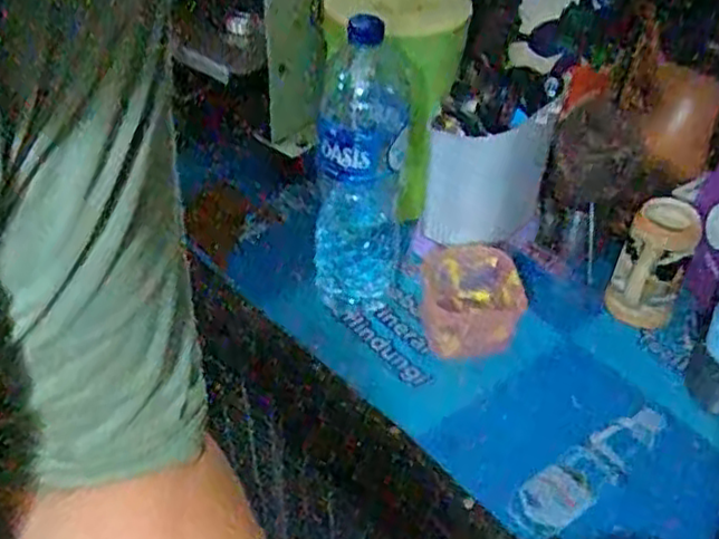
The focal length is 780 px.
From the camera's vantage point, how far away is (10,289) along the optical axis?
0.262 metres

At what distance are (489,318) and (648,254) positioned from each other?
0.177m

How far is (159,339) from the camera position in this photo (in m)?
0.322

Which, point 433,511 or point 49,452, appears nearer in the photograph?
point 49,452

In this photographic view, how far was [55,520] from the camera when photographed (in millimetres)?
342

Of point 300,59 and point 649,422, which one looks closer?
point 649,422

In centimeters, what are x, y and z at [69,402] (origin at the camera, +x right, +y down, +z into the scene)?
(-11.6, 5.3, 31.1)

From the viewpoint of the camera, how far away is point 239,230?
0.889 m

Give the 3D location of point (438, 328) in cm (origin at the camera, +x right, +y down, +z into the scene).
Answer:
(8.1, 6.1, 80.7)

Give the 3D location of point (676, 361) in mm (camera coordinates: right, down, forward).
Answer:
(332, 96, 827)

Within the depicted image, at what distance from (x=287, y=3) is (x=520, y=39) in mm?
277

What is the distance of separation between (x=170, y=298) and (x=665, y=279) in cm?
64.1

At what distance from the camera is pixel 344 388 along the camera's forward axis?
79.7 centimetres

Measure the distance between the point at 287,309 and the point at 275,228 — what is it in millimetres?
98

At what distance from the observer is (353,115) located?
0.713 meters

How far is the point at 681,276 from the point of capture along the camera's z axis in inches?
31.85

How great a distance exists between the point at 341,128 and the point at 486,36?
381 mm

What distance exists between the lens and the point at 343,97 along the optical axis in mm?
711

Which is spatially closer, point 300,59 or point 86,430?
point 86,430

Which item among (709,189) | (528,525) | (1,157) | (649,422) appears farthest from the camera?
(709,189)

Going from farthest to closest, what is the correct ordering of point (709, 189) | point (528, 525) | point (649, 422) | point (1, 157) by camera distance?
point (709, 189)
point (649, 422)
point (528, 525)
point (1, 157)

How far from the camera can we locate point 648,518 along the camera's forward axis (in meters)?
0.670

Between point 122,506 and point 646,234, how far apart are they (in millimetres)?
657
